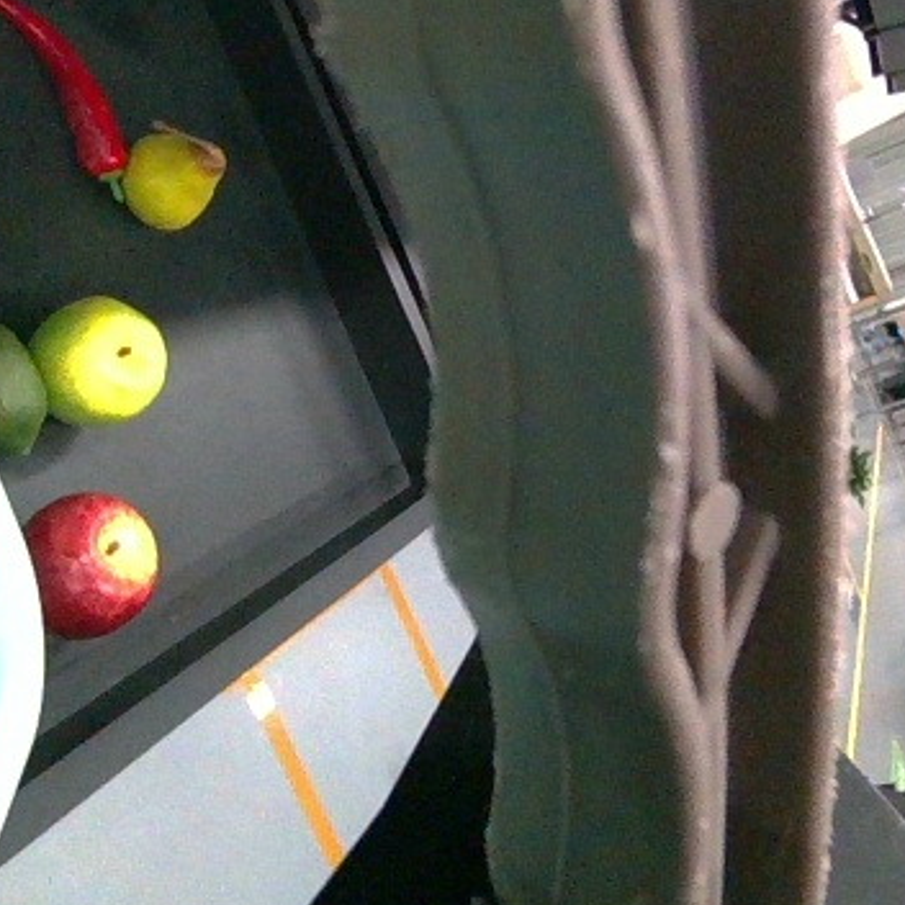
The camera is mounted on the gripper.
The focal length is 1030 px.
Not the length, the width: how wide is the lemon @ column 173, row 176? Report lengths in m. 0.06 m.
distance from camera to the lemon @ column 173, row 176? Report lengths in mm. 721 mm.
